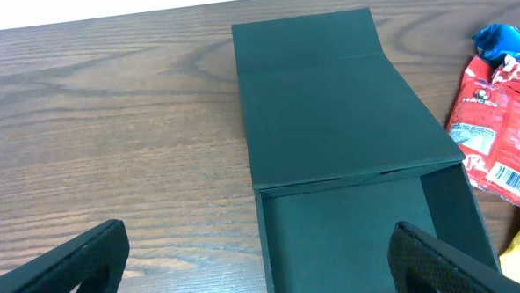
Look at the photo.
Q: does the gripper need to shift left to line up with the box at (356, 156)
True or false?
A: false
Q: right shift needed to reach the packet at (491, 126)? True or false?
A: true
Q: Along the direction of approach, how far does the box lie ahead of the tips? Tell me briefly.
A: Roughly 16.5 cm ahead of the tips.
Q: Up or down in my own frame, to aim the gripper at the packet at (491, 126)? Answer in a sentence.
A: Move down.
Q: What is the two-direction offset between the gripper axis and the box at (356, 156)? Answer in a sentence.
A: Go 9.6 cm right and 6.6 cm down.
